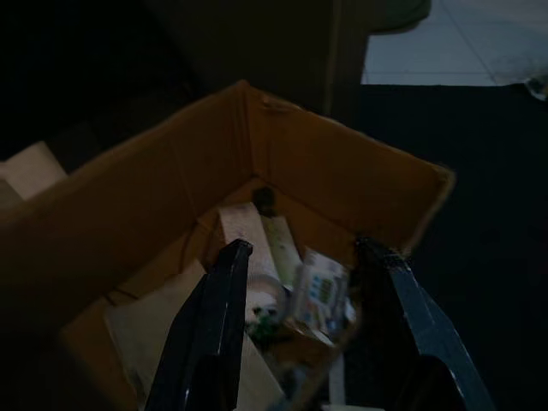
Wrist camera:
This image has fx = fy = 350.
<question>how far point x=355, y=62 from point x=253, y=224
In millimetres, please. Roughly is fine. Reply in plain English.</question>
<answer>It's about 311 millimeters.</answer>
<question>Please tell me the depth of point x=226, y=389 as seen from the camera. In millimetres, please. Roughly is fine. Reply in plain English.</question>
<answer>Around 74 millimeters.</answer>
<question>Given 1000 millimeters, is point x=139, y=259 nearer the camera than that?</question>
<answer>yes</answer>
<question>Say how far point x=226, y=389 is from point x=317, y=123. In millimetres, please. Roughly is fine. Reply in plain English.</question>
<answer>Around 416 millimeters.</answer>
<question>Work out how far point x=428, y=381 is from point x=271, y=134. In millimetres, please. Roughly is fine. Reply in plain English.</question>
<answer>Roughly 479 millimeters in a straight line.</answer>
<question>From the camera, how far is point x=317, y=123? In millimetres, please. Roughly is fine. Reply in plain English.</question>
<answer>Roughly 459 millimeters.</answer>
